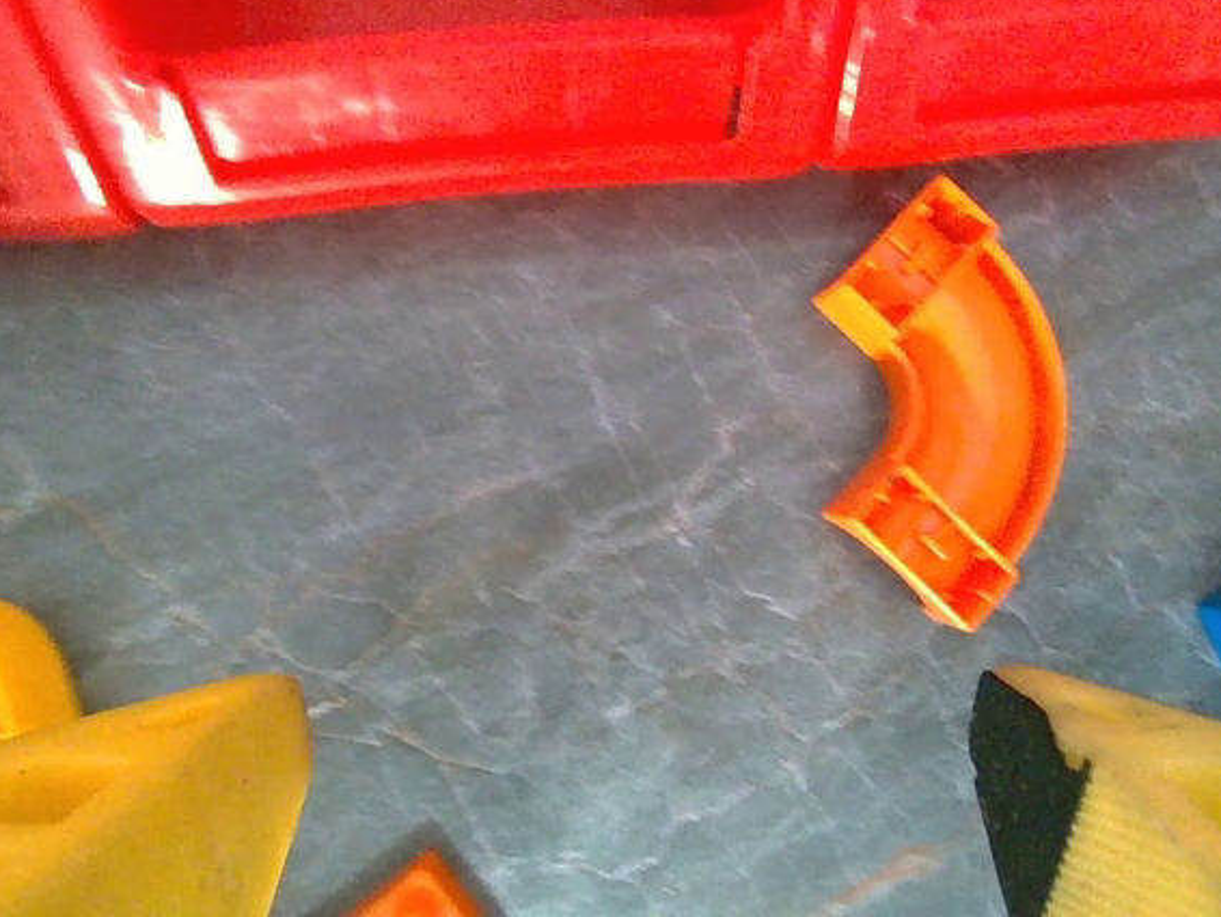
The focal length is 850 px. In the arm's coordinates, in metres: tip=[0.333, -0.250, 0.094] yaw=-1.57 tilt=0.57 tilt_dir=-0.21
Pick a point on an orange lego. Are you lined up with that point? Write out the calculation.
Orange lego: at (937, 303)
Spot straight below the gripper: (586, 611)
Offset right in the picture ≈ 0.070 m
Offset up in the picture ≈ 0.061 m
Picture right, in the arm's axes = (cos(yaw), sin(yaw)) = (cos(-1.57), sin(-1.57)) = (0.001, -1.000)
Picture up, in the arm's axes = (-sin(yaw), cos(yaw)) = (1.000, 0.001)
Move = offset right × picture right + offset up × picture up = 0.070 × (0.001, -1.000) + 0.061 × (1.000, 0.001) = (0.061, -0.070) m
New position = tip + move = (0.333, -0.250) + (0.061, -0.070) = (0.394, -0.320) m
Length of the move = √(0.061² + (-0.070)²) = 0.093 m
Lined up (within 0.02 m)? 0.093 ≥ 0.02, so no
